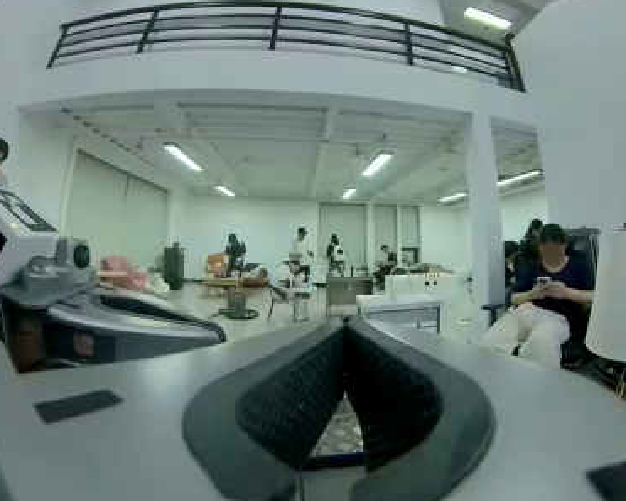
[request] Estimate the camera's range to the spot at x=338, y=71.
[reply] about 6.4 feet
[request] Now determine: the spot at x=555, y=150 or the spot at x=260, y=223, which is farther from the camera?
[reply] the spot at x=260, y=223
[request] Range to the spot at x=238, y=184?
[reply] about 18.3 feet
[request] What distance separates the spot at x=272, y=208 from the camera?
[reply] about 19.8 feet
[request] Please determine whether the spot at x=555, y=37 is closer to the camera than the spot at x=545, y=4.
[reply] yes
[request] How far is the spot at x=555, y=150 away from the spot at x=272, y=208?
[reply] about 17.9 feet
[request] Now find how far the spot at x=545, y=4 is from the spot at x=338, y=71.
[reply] about 15.0 feet
